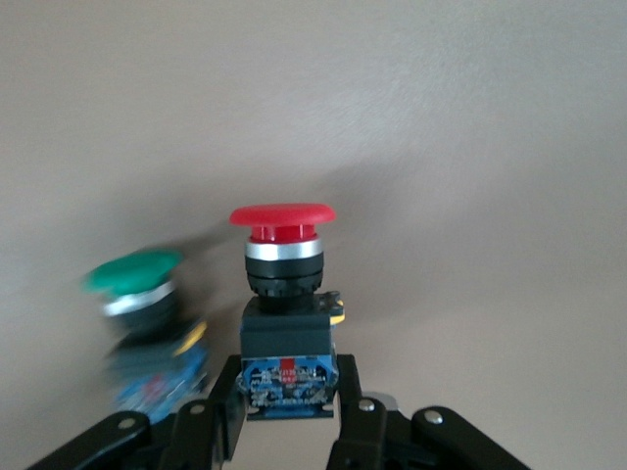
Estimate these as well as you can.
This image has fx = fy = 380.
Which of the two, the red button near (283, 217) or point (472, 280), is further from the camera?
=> Point (472, 280).
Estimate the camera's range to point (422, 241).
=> 19.9 cm.
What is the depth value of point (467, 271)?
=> 20.4 cm.
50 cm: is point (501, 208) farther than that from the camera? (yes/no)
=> No.
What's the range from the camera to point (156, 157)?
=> 18.6 cm.
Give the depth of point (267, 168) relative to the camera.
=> 18.9 cm.
